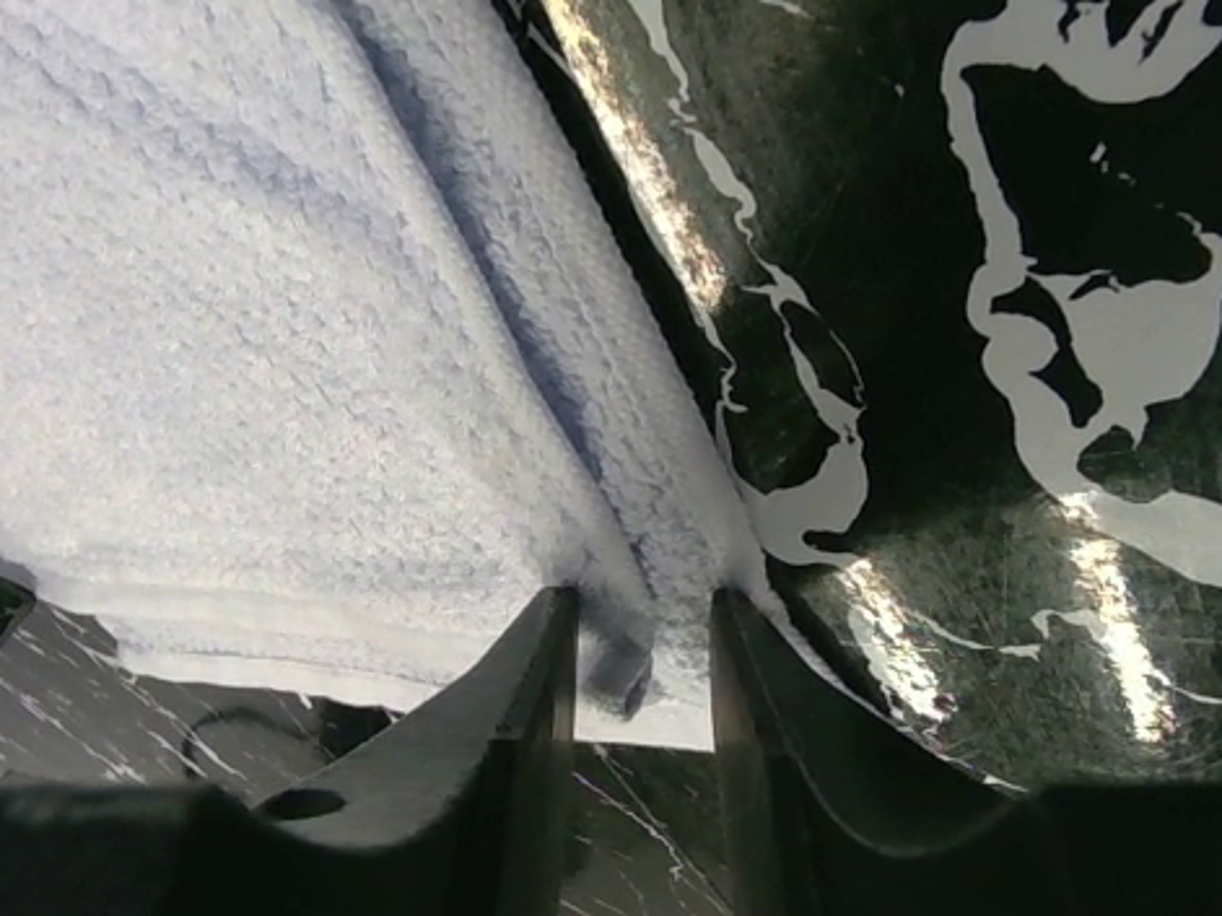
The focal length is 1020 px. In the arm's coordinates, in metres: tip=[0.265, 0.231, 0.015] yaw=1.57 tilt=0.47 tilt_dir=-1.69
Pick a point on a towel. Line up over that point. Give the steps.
Towel: pixel (232, 297)
Where the gripper would land: (648, 604)
Error right in the image ≈ -0.062 m
Error up in the image ≈ 0.038 m
Image right, in the arm's axes = (cos(yaw), sin(yaw)) = (cos(1.57), sin(1.57)) = (0.001, 1.000)
Image up, in the arm's axes = (-sin(yaw), cos(yaw)) = (-1.000, 0.001)
Move = error right × image right + error up × image up = -0.062 × (0.001, 1.000) + 0.038 × (-1.000, 0.001) = (-0.038, -0.062) m
Target = tip + move = (0.265, 0.231) + (-0.038, -0.062) = (0.227, 0.169) m
Length of the move = √((-0.038)² + (-0.062)²) = 0.073 m
Lined up before the move (within 0.02 m)? 0.073 ≥ 0.02, so no
